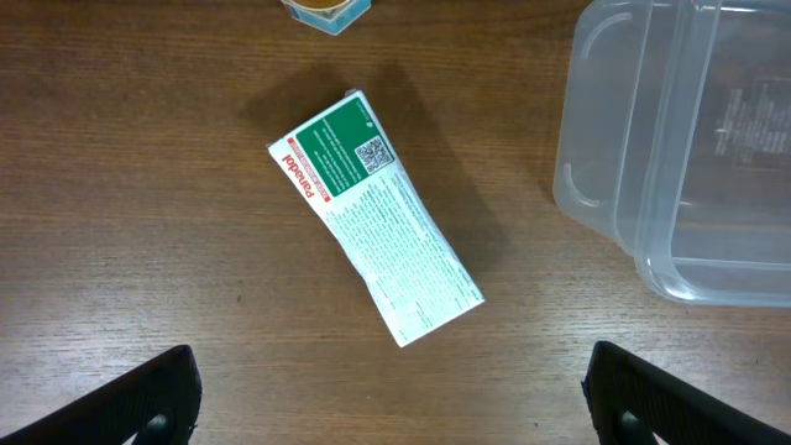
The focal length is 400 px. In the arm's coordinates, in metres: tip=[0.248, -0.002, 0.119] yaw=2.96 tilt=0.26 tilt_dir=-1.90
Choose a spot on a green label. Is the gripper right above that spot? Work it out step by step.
Green label: pixel (344, 146)
Where the gripper would land: (386, 251)
Gap right in the picture ≈ -0.020 m
Gap up in the picture ≈ 0.050 m
Picture right, in the arm's axes = (cos(yaw), sin(yaw)) = (cos(2.96), sin(2.96)) = (-0.984, 0.181)
Picture up, in the arm's axes = (-sin(yaw), cos(yaw)) = (-0.181, -0.984)
Move = gap right · picture right + gap up · picture up = -0.020 · (-0.984, 0.181) + 0.050 · (-0.181, -0.984) = (0.011, -0.053) m
New position = tip + move = (0.248, -0.002) + (0.011, -0.053) = (0.259, -0.055) m
Length of the move = √(0.011² + (-0.053)²) = 0.054 m
Lined up (within 0.02 m)? 0.054 ≥ 0.02, so no
